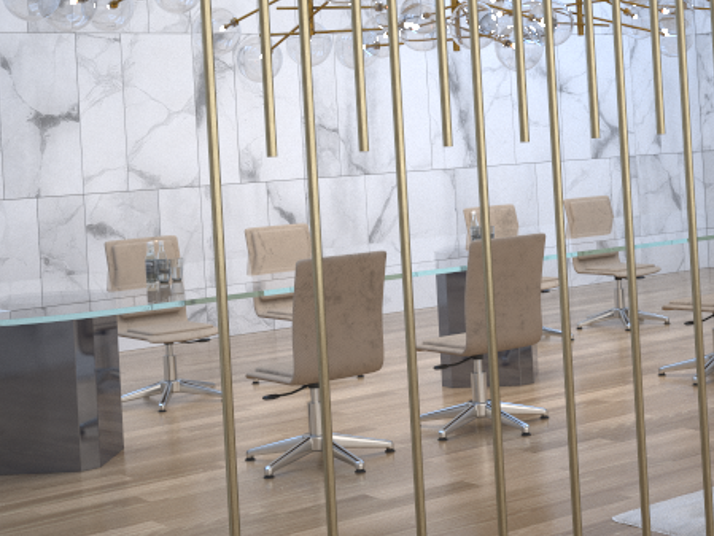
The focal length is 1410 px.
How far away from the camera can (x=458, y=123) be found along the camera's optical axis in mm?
13053

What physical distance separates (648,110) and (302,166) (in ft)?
13.9

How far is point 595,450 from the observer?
6.67 metres

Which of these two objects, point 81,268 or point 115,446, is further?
point 81,268

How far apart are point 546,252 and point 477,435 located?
1269mm

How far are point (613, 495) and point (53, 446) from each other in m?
2.77

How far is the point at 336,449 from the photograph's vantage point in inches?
264

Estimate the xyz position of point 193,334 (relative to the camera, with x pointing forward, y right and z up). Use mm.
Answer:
(8631, -979, -393)

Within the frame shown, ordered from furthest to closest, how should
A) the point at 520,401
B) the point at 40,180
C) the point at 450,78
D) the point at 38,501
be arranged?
the point at 450,78 → the point at 40,180 → the point at 520,401 → the point at 38,501

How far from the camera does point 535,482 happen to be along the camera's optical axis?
20.2 feet

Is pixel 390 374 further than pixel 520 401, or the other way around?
pixel 390 374

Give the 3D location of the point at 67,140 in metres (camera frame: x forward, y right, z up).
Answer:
(10.95, -2.22, 0.98)

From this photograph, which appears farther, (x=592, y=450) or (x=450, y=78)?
(x=450, y=78)

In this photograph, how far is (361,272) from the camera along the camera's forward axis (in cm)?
659

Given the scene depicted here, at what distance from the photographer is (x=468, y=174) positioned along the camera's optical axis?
1313 cm

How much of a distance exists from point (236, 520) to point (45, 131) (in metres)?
8.25

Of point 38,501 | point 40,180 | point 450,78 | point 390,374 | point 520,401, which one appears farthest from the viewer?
point 450,78

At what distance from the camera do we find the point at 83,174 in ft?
36.2

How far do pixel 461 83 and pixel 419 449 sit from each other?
32.9 feet

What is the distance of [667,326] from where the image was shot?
35.0ft

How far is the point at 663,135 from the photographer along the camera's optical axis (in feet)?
47.8

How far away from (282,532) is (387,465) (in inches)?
44.1

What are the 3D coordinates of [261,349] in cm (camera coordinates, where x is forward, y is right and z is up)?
(1091, -72, -61)
